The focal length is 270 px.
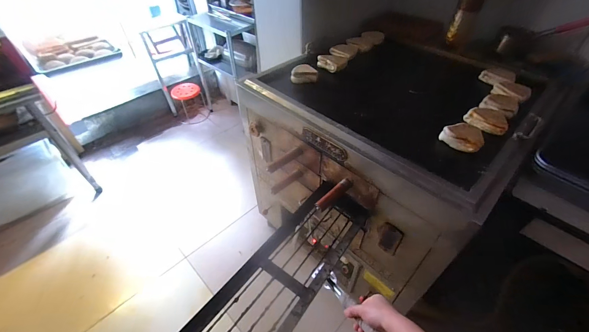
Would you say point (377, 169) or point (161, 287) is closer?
point (377, 169)

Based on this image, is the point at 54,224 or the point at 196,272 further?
the point at 54,224

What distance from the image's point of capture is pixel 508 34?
3.651 ft

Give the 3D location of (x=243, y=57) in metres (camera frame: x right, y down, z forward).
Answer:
(-0.385, -0.823, 2.072)

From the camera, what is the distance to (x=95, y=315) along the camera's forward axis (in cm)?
137.7

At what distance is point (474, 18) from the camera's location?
1.153 meters

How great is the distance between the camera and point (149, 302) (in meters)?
1.396

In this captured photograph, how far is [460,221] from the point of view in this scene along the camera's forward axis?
639 mm

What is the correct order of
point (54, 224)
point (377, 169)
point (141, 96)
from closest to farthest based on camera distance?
1. point (377, 169)
2. point (54, 224)
3. point (141, 96)

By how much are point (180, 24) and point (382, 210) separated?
256.6 cm

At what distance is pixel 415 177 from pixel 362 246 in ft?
1.236

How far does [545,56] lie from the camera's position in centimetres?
102.9

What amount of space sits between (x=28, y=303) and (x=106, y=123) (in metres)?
1.430

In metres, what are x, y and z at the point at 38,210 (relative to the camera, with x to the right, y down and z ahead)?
(-1.793, 0.311, 1.913)

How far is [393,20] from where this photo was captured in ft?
5.015

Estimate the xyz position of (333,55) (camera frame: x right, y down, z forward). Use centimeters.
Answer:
(15.8, -44.8, 110.7)

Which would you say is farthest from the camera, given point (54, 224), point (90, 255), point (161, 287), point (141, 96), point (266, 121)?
point (141, 96)

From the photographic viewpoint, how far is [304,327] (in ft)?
4.160

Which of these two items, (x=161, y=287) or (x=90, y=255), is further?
(x=90, y=255)

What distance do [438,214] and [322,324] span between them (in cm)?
88.0

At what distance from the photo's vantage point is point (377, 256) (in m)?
0.877

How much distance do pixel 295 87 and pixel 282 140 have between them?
243 mm

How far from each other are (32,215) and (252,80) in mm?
1996
